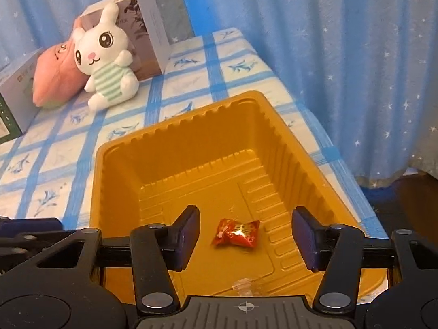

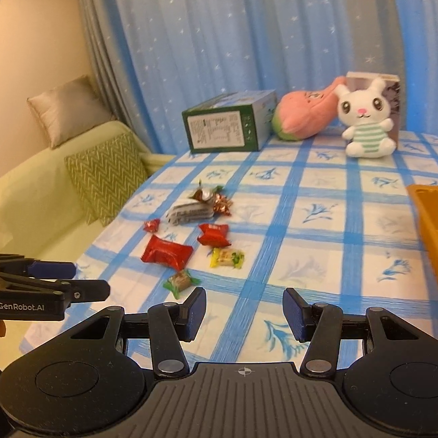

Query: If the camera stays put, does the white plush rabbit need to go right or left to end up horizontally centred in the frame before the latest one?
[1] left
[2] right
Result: 2
